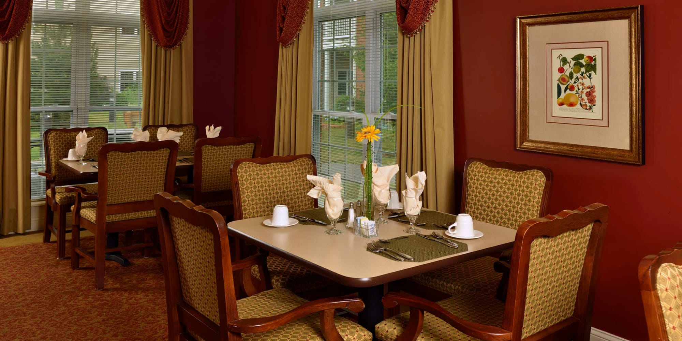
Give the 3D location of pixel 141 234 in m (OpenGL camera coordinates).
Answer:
(-1.86, -0.60, -5.55)

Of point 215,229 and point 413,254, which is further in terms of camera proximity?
point 413,254

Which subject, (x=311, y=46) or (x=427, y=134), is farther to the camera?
(x=311, y=46)

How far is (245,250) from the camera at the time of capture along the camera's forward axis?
4512 mm

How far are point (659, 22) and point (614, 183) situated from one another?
0.80 m

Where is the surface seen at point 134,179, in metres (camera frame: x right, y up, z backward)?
(-1.42, -0.06, -4.10)

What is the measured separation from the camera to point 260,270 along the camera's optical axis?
2848 mm

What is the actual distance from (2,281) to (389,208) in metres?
2.92

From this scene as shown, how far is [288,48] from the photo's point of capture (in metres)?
5.22

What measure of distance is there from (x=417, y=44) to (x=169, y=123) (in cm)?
318

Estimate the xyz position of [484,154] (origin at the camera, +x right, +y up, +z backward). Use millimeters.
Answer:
(886, 98, -3674)

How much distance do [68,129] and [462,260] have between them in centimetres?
413

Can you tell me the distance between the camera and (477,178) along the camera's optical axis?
3.39 meters

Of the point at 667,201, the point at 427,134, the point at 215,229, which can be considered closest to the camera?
the point at 215,229

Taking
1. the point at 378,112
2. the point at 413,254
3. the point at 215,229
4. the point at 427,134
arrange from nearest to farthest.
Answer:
the point at 215,229
the point at 413,254
the point at 427,134
the point at 378,112

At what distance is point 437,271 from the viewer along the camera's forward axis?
9.87ft

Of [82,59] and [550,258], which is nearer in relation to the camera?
[550,258]

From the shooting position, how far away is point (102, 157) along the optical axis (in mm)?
3873

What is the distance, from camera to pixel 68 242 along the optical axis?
5.32 meters

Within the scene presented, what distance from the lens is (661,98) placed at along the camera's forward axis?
280cm

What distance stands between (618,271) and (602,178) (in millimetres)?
484

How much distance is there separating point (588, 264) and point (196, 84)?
194 inches

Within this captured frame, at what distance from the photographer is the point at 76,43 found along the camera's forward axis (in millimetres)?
5715
